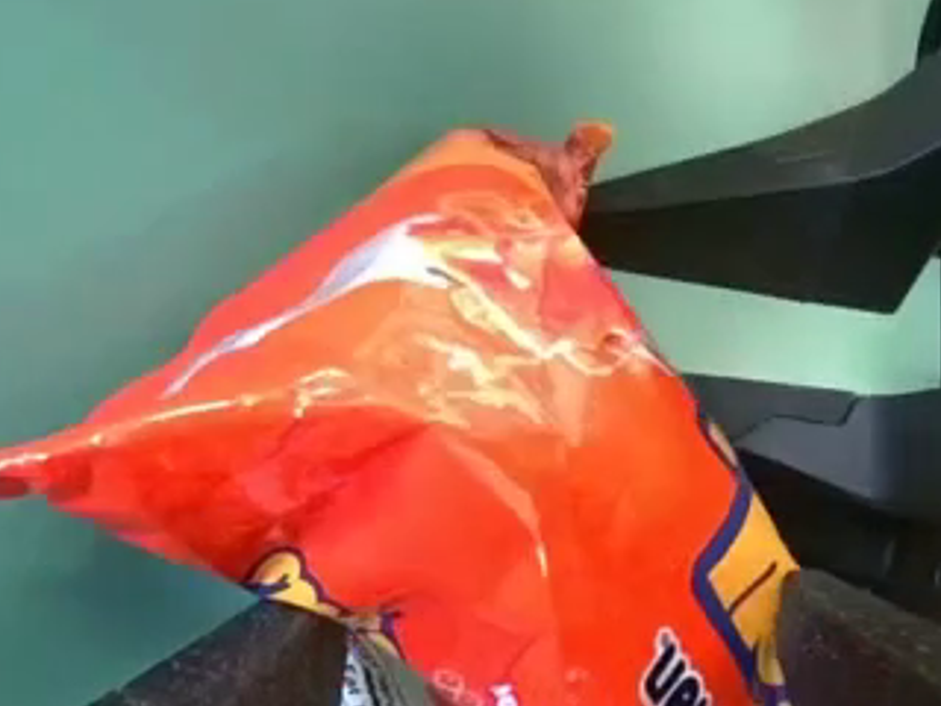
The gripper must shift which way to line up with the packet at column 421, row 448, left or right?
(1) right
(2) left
2
